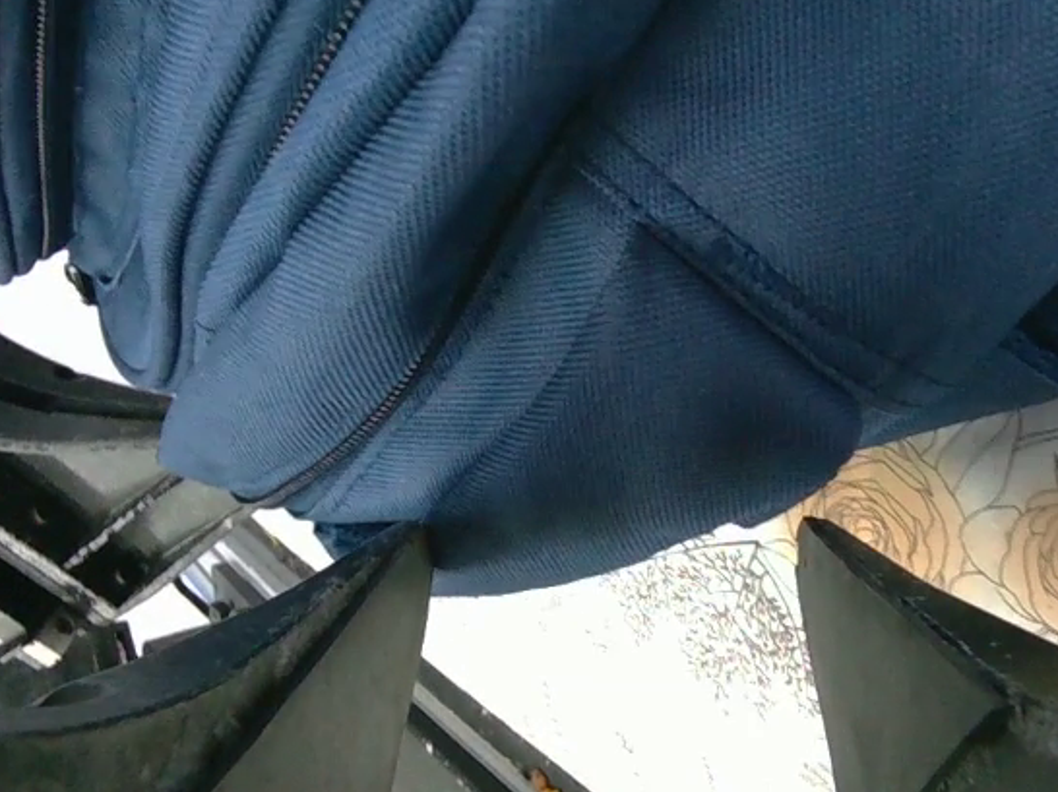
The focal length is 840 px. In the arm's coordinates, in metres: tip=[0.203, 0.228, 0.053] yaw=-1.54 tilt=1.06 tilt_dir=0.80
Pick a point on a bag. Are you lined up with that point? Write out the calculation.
Bag: pixel (555, 243)
Going straight down, the gripper lands at: (612, 540)
Error right in the image ≈ 0.022 m, after correcting for the viewing angle (in raw pixels, the point is left of the landing spot)
Error up in the image ≈ 0.050 m
Image right, in the arm's axes = (cos(yaw), sin(yaw)) = (cos(-1.54), sin(-1.54)) = (0.031, -1.000)
Image up, in the arm's axes = (-sin(yaw), cos(yaw)) = (1.000, 0.031)
Move = error right × image right + error up × image up = 0.022 × (0.031, -1.000) + 0.050 × (1.000, 0.031) = (0.051, -0.020) m
Target = tip + move = (0.203, 0.228) + (0.051, -0.020) = (0.254, 0.208) m
Distance to move = √(0.051² + (-0.020)²) = 0.055 m
Lined up (within 0.02 m)? 0.055 ≥ 0.02, so no
